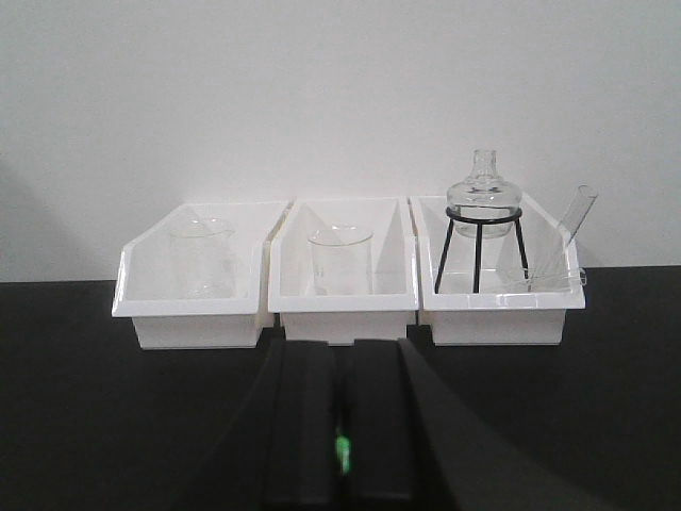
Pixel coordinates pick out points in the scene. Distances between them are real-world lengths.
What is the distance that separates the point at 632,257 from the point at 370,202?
370 mm

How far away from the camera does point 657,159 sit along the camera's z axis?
27.05 inches

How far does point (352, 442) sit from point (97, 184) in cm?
75.1

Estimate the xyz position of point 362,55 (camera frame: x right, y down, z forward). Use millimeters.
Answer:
(28, -231, 666)

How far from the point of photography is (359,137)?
0.699 metres

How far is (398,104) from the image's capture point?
2.240 feet

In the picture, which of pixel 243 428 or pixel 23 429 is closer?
pixel 243 428

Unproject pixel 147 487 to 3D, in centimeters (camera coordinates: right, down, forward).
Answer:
(-14.1, 18.2, 38.8)

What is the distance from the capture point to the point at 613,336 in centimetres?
55.3

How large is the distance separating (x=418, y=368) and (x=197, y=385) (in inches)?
17.63

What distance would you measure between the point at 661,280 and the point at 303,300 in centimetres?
47.4

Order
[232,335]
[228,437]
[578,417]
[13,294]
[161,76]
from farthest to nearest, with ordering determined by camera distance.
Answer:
[13,294], [161,76], [232,335], [578,417], [228,437]

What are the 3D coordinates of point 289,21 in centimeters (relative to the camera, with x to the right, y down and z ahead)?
(-6.3, -27.0, 65.9)

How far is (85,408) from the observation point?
483mm

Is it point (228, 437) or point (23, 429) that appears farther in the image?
point (23, 429)

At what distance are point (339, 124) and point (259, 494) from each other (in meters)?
0.654

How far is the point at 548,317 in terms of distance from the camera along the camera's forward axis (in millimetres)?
526

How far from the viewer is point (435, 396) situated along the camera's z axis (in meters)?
0.090

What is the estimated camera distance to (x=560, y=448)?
0.403 metres

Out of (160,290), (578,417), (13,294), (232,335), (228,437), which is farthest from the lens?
(13,294)

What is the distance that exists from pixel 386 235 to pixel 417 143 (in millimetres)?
130

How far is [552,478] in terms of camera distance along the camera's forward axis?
2.70 inches

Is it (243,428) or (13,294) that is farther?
(13,294)
